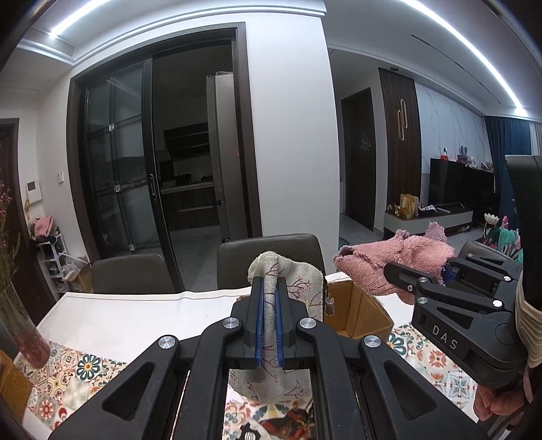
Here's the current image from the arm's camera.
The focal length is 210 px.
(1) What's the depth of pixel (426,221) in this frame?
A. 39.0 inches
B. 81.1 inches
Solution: B. 81.1 inches
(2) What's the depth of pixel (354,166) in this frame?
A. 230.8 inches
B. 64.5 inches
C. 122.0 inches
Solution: C. 122.0 inches
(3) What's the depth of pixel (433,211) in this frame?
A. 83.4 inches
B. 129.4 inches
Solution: A. 83.4 inches
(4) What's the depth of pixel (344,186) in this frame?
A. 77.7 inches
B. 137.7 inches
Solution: B. 137.7 inches
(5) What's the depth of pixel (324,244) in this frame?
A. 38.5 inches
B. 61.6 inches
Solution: B. 61.6 inches
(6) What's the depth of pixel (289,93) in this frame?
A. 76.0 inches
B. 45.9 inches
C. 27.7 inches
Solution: B. 45.9 inches
